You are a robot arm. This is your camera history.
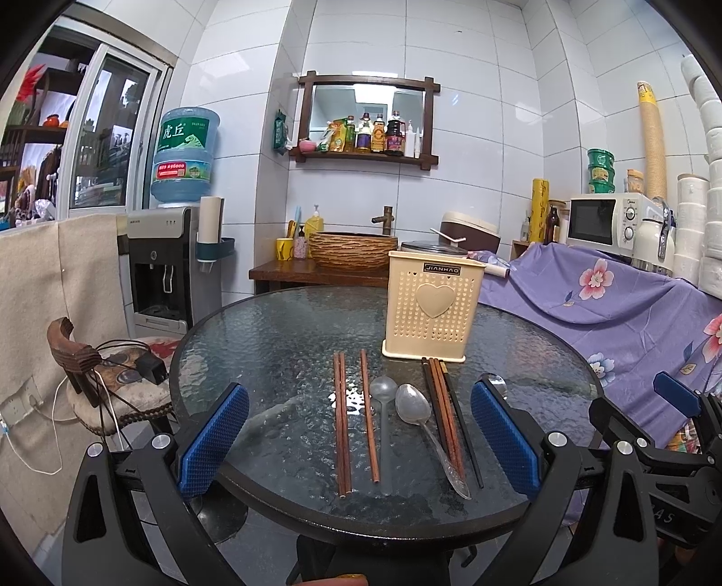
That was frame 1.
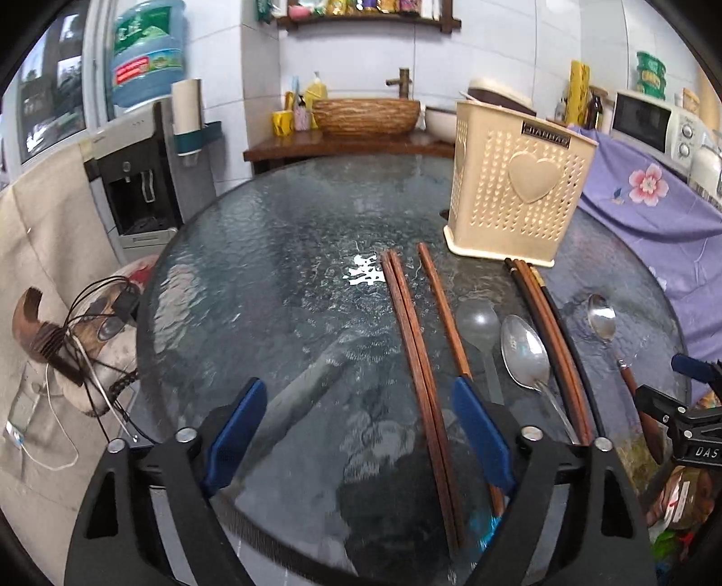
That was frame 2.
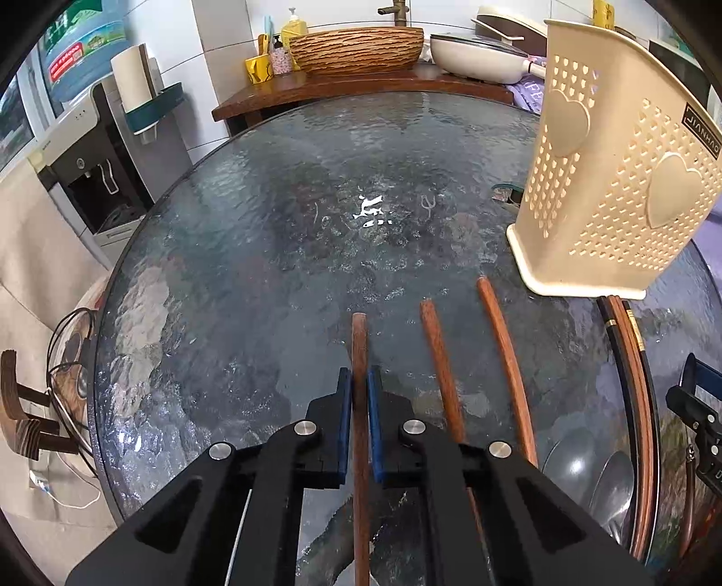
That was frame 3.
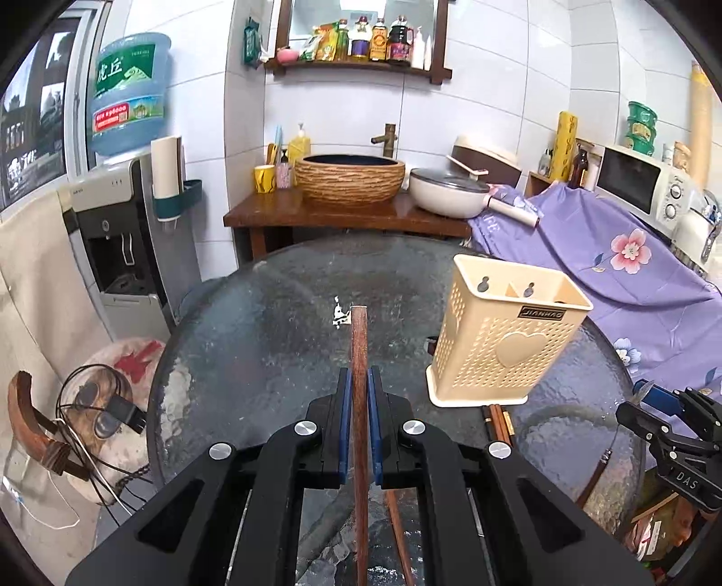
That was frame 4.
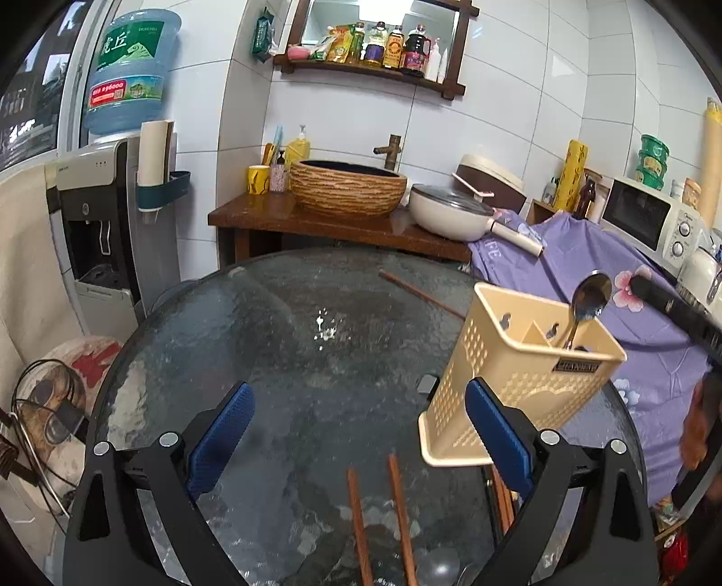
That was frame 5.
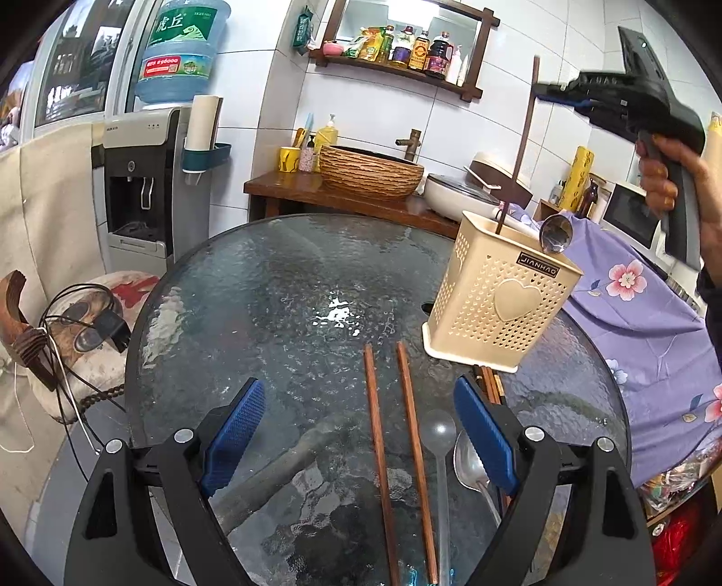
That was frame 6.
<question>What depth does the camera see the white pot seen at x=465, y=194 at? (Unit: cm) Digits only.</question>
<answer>80.1</answer>
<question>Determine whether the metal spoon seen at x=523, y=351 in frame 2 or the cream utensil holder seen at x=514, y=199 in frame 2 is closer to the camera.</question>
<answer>metal spoon</answer>
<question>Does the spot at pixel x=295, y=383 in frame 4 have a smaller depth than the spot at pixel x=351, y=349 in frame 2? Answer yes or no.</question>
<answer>no</answer>
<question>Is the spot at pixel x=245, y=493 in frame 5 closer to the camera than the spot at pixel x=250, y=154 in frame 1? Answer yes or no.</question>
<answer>yes</answer>
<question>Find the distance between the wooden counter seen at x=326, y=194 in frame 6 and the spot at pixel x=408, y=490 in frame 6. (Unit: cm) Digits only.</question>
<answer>82.8</answer>
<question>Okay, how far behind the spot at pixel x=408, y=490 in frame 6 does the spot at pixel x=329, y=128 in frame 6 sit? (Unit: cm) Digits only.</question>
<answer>84.9</answer>
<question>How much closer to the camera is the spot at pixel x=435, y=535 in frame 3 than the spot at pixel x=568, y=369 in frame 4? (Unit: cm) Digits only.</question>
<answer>30.4</answer>
